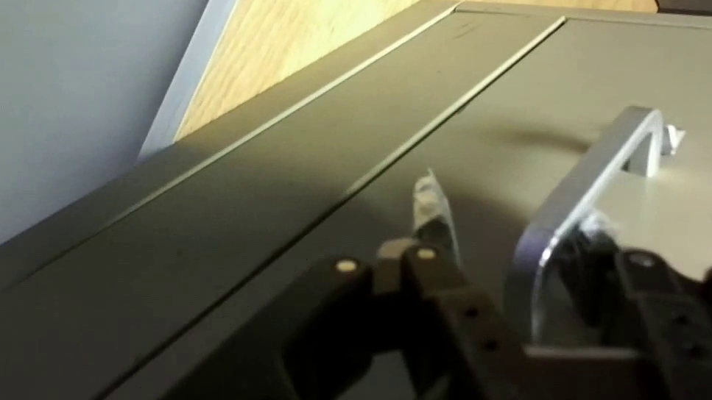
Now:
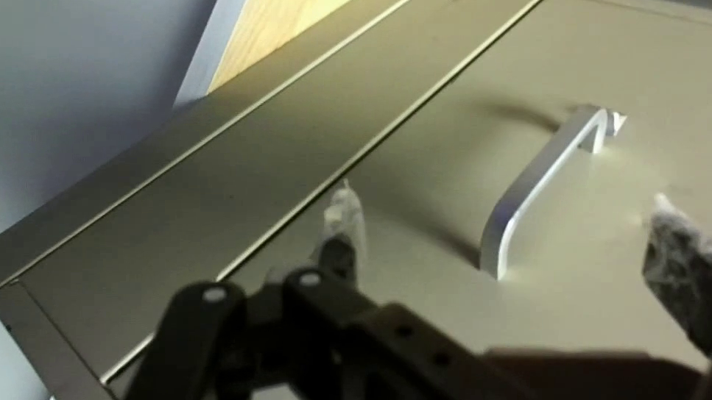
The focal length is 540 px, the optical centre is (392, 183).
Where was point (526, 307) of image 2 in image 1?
hidden
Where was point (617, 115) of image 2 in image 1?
[673, 128]
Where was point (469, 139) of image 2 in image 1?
[481, 168]
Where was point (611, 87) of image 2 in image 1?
[655, 104]
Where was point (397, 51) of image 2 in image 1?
[393, 84]
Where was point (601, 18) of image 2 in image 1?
[629, 39]
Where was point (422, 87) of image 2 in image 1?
[421, 117]
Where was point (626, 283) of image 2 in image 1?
out of view
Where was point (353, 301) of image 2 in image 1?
on the gripper
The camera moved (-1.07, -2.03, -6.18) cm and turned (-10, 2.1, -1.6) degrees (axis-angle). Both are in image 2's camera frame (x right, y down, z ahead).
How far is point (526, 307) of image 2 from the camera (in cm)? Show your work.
In image 1: hidden, so can't triangulate
Estimated depth ≈ 20.4 cm
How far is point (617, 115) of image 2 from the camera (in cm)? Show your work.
In image 1: (673, 128)
Lens distortion: small
With the camera's turn undone = (673, 128) rotated by (10, -2.1, 1.6) degrees = (660, 40)
Disparity in y = 40 - 115 = -75 px
Pixels from centre = 40 - 183 = -143 px
Depth = (focal length × move down - pixels from centre × move ahead) / disparity = (540 × (-2.03) - (-143) × (-6.18)) / (-75) = (-1096.2 - 883.74) / (-75) = -1979.94 / (-75) = 26.4 cm
